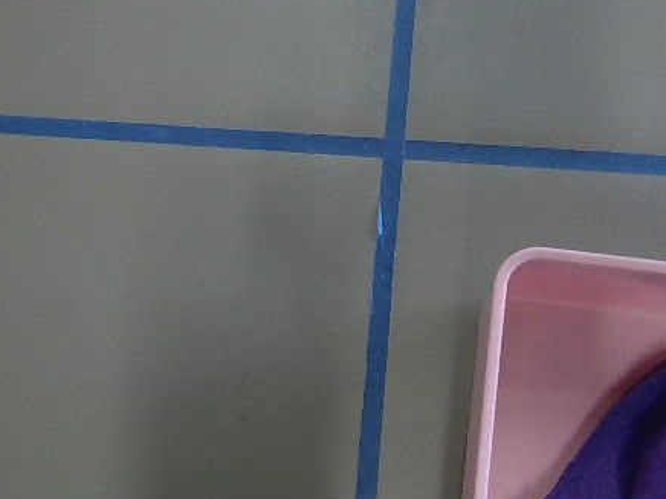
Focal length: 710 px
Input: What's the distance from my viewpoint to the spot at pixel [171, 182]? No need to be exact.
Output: 14 in
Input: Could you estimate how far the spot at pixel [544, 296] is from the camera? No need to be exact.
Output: 13 in
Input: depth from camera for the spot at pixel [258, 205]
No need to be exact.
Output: 14 in
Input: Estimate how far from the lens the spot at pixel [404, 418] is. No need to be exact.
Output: 13 in
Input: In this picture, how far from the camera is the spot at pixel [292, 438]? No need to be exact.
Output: 13 in
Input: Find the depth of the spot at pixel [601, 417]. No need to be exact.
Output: 13 in
